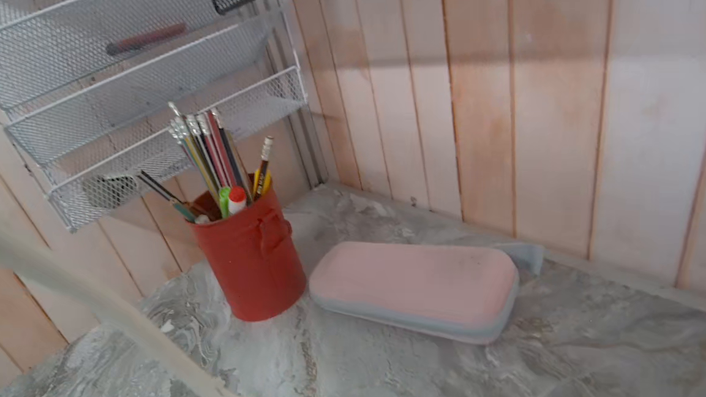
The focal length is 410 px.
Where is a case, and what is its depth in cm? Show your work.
Position in the image: (416, 288)
Edges: (308, 292), (518, 294)
Apparent size = sqrt((518 - 308)^2 + (294 - 292)^2) = 210 px
True size ≈ 17.7 cm
Distance = focal length * true size / apparent size = 410 * 17.7 / 210 = 34.6 cm
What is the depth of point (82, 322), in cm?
59.0
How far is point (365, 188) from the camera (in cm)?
61.9
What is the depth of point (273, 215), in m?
0.391
